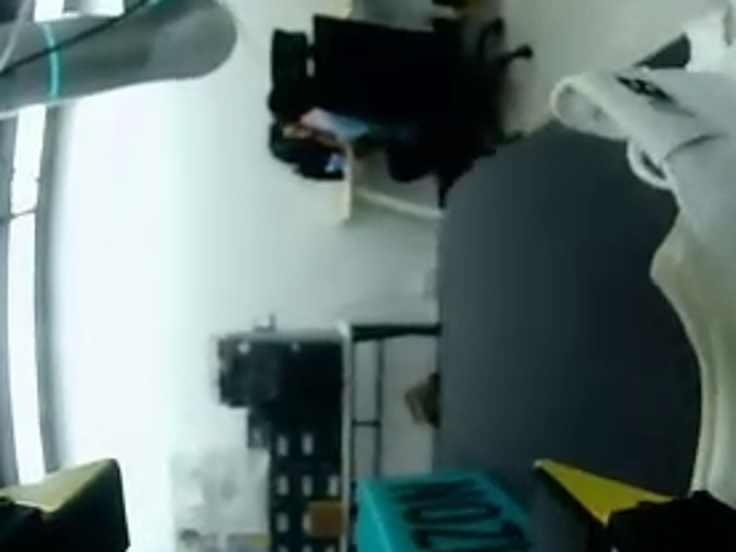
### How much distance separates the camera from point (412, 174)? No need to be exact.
3.0 m.

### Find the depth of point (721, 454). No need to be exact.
0.2 m.

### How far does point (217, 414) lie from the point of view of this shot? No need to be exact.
3.1 m.

